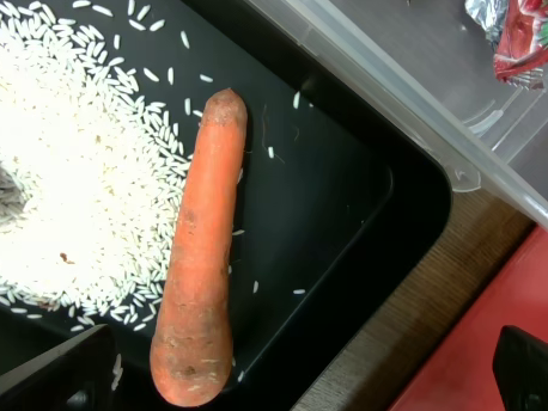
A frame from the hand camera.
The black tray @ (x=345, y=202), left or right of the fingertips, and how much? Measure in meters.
0.018 meters to the right
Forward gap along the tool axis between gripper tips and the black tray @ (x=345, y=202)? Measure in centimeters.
10.8 centimeters
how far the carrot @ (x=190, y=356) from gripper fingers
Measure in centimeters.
9.6 centimeters
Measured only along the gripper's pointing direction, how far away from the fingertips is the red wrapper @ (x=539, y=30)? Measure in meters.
0.102 meters
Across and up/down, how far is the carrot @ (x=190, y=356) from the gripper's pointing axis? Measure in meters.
0.052 meters to the left; 0.061 meters down
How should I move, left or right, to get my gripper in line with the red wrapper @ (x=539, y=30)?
Right
